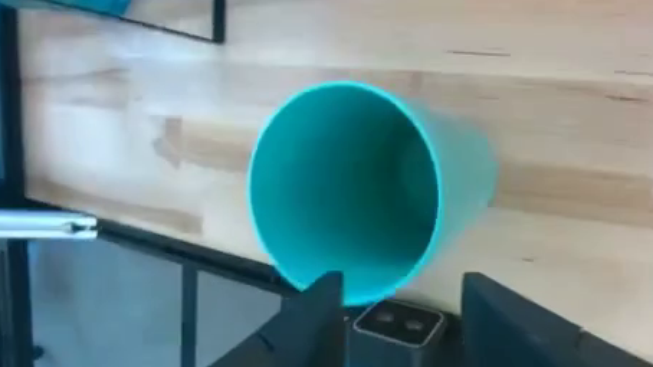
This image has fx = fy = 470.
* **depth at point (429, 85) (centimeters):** 27.1
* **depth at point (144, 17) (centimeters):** 38.8
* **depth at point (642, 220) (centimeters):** 21.8
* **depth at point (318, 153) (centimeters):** 19.8
